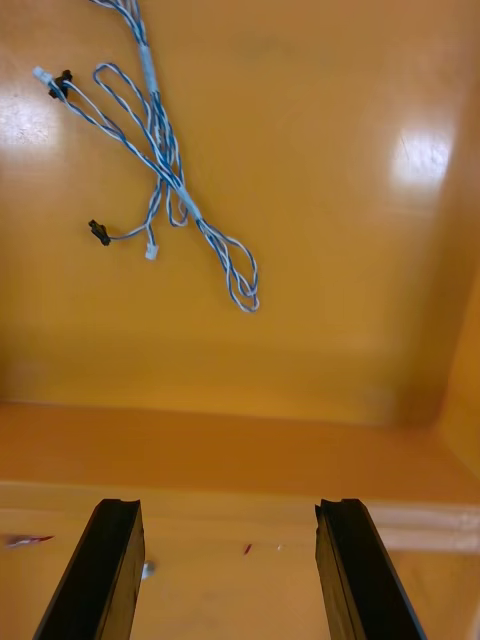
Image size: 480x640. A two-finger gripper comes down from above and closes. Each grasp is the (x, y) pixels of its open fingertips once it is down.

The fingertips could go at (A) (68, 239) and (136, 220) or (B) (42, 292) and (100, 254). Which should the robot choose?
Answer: A

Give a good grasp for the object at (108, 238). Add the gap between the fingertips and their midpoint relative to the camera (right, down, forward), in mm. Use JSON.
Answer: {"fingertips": [[82, 246], [121, 216]], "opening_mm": 27, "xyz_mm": [-69, -47, 212]}

